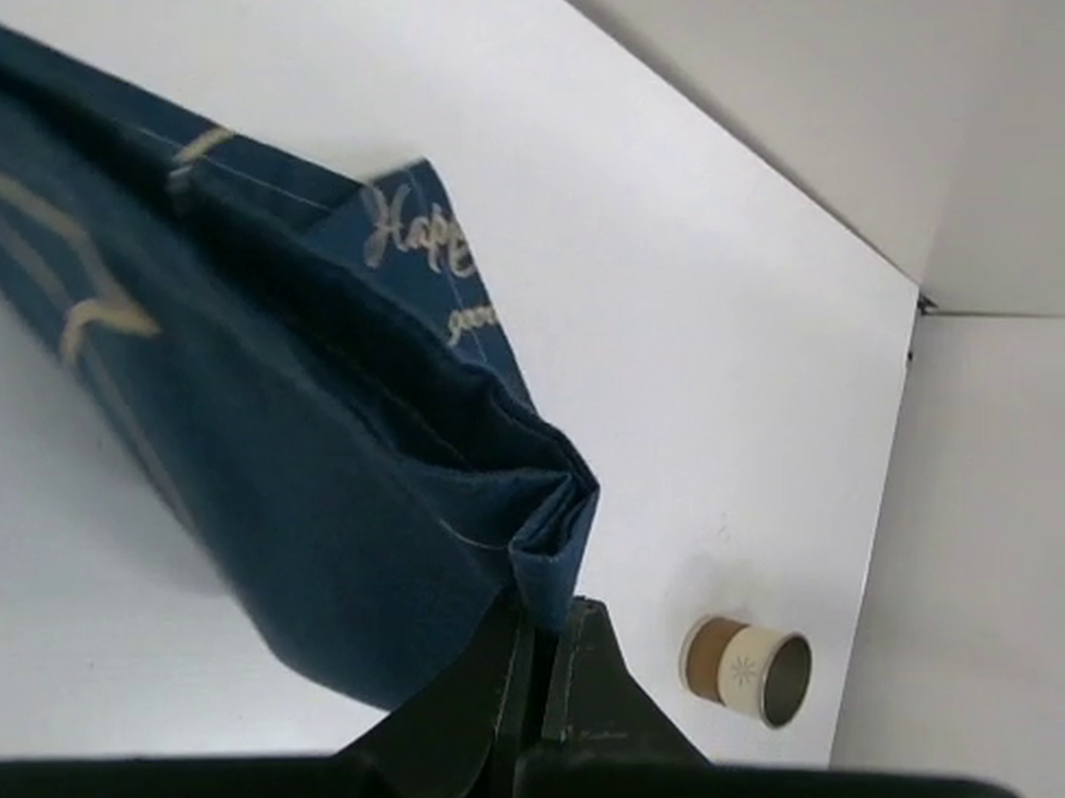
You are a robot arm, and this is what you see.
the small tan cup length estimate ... 0.104 m
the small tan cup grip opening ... 0.066 m
